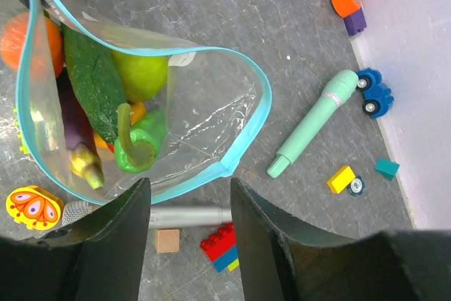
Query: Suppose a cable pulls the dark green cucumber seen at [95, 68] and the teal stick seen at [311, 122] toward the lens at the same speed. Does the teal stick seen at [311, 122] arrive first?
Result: No.
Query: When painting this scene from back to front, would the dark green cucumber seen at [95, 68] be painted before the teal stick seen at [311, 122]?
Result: No.
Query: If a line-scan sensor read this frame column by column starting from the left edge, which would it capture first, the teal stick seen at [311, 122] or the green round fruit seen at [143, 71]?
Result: The green round fruit.
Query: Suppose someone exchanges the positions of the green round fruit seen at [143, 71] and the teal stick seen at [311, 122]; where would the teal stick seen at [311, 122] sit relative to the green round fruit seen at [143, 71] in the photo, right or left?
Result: Left.
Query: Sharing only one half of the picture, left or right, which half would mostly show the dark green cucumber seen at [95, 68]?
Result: Left.
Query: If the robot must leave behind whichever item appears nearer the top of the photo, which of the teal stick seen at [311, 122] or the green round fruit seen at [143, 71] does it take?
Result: The teal stick.
